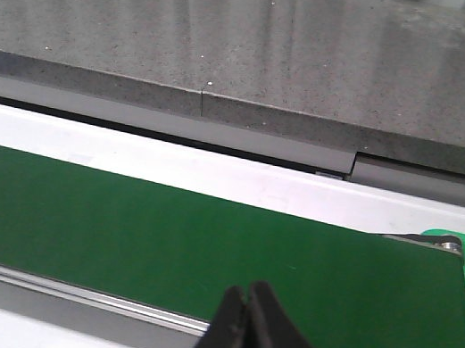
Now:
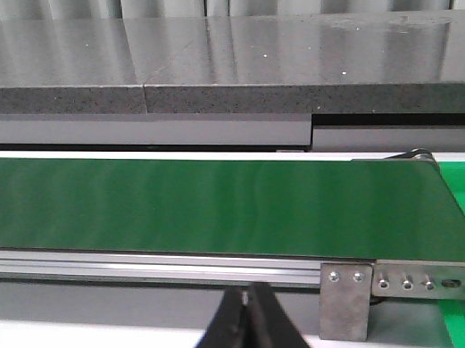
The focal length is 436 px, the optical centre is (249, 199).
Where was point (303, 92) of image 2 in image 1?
[353, 131]
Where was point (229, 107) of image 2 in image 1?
[280, 128]
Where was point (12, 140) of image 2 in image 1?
[69, 110]
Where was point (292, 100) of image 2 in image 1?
[341, 135]
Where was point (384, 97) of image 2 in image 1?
[432, 153]
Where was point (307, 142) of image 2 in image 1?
[347, 170]
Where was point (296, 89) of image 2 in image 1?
[348, 127]
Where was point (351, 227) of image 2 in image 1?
[368, 324]
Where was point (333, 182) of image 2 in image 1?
[362, 261]
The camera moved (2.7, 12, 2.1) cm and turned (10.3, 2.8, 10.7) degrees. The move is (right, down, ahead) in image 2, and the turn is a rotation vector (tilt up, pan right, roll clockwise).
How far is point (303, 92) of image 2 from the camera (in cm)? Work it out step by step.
Same point in image 1: (353, 131)
Lens distortion: small
With the camera's turn undone = (353, 131) rotated by (-10.3, -2.8, -10.7) degrees = (323, 194)
Parallax in y = 194 − 92 = 102 px
Pixels from centre = 194 − 199 = -5 px
Depth = (focal length × move down − pixels from centre × move ahead) / parallax = (436 × 12 − (-5) × 2.1) / 102 = (5232 − (-10.5)) / 102 = 5242.5 / 102 = 51.4 cm
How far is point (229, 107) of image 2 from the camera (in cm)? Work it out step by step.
Same point in image 1: (280, 128)
Lens distortion: small
With the camera's turn undone = (280, 128) rotated by (-10.3, -2.8, -10.7) degrees = (252, 204)
Parallax in y = 204 − 107 = 97 px
Pixels from centre = 204 − 199 = 5 px
Depth = (focal length × move down − pixels from centre × move ahead) / parallax = (436 × 12 − 5 × 2.1) / 97 = (5232 − 10.5) / 97 = 5221.5 / 97 = 53.8 cm
